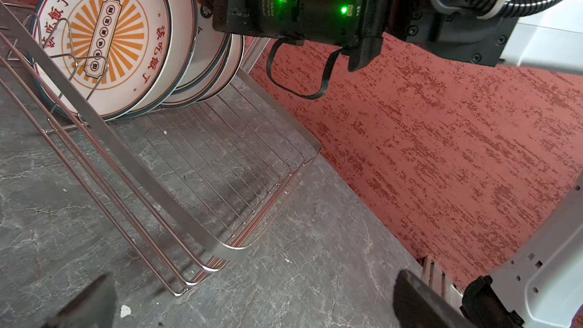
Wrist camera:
Operator: up or down, end-effector frame, gripper line to the white plate at <104, 5>, how far
(Unit: cm)
Robot: 6.0 up
Operator: Which way to the white plate at <104, 5> from the tool tip, left or right?
Robot: left
Operator: How far forward, along the gripper's axis, is the white plate at <104, 5> from the tips of the jaws, in cm?
Robot: 29.3
